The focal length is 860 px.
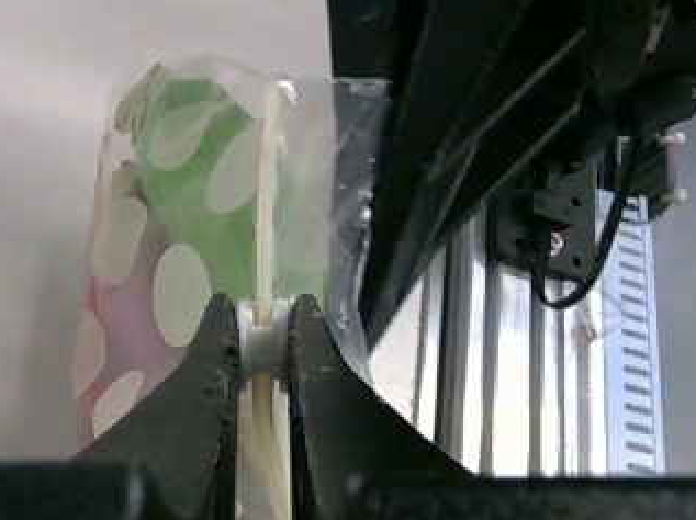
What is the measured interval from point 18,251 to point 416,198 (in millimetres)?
288

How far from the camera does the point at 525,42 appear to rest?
0.161 meters

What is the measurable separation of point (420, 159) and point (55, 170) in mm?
305

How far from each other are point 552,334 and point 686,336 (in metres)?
0.099

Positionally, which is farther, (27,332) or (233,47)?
(233,47)

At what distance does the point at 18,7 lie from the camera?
0.434 metres

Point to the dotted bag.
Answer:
[163, 260]

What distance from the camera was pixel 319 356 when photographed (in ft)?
0.377

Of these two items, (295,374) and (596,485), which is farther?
(295,374)

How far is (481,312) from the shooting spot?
1.598 feet

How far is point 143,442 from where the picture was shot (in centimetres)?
8.6

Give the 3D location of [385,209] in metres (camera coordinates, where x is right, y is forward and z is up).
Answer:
(0.007, 0.158, 0.009)

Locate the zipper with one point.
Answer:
[266, 174]

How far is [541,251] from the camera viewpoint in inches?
19.80

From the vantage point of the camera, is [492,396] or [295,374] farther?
[492,396]

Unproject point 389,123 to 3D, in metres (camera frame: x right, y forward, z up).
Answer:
(0.007, 0.152, 0.024)

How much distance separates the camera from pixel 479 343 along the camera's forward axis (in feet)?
1.573

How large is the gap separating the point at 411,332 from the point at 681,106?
17.9 cm

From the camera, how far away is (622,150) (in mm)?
570
